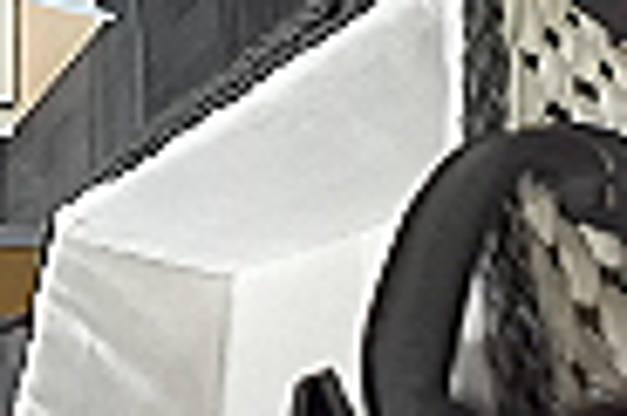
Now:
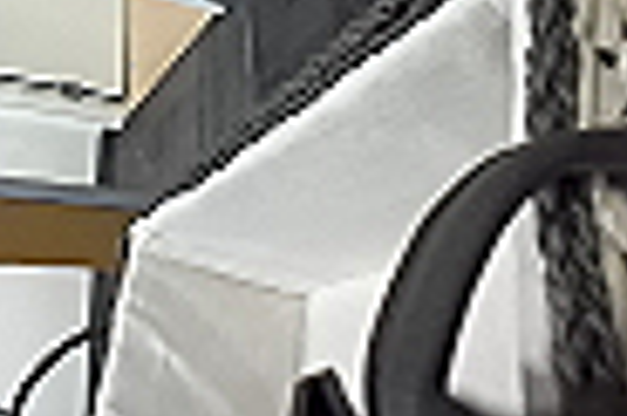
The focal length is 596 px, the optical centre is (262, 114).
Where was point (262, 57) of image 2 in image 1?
[153, 71]
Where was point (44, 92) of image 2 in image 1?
out of view
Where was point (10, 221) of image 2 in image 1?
out of view
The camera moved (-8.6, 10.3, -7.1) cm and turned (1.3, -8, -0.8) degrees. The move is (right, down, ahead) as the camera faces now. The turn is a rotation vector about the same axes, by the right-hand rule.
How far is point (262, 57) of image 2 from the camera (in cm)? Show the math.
Same point in image 1: (153, 71)
Lens distortion: small
Corrected for the turn = (153, 71) rotated by (-1.3, 8, 0.8) degrees = (238, 84)
Shift in y = 84 - 57 = 27 px
Pixels from centre = 84 - 114 = -30 px
Depth = (focal length · move down - pixels from centre · move ahead) / shift = (596 · 10.3 - (-30) · (-7.1)) / 27 = (6138.8 - 213) / 27 = 5925.8 / 27 = 219.5 cm
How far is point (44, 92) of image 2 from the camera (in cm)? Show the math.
Same point in image 1: out of view, so can't triangulate
Depth ≈ 326.8 cm
